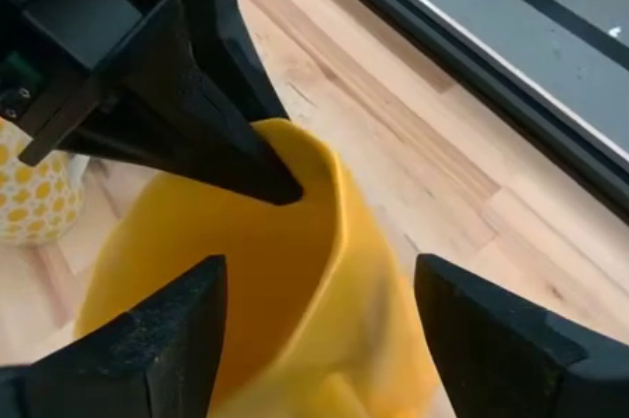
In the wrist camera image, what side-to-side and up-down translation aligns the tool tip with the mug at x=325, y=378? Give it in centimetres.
Left 0.2 cm, down 1.4 cm.
